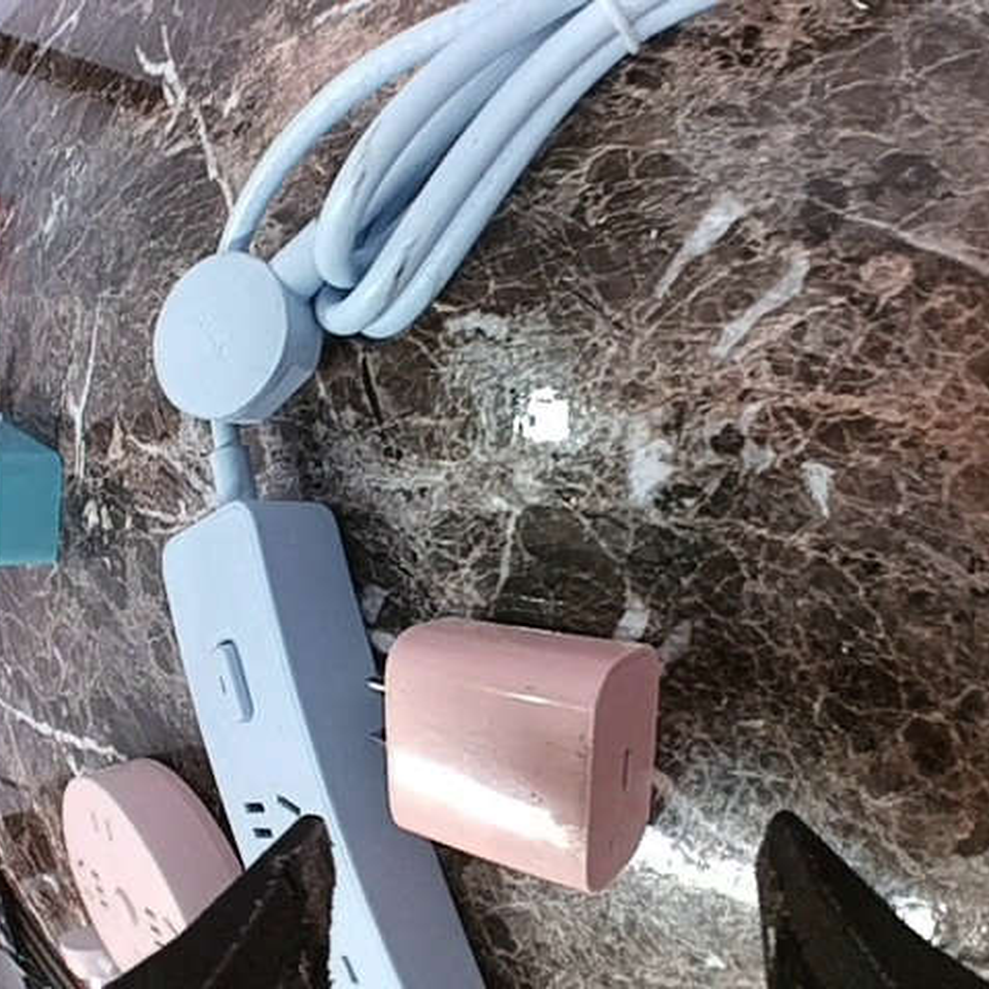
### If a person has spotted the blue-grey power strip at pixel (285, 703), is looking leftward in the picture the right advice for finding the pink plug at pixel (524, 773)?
No.

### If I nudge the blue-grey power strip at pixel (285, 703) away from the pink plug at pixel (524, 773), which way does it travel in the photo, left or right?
Left.

